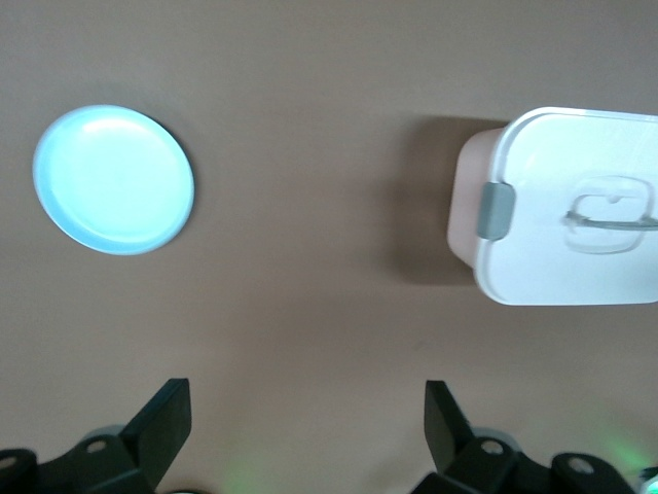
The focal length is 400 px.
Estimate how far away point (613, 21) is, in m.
0.577
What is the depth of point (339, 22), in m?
0.512
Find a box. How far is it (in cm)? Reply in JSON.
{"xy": [565, 206], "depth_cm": 47.1}
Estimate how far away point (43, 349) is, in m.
0.556
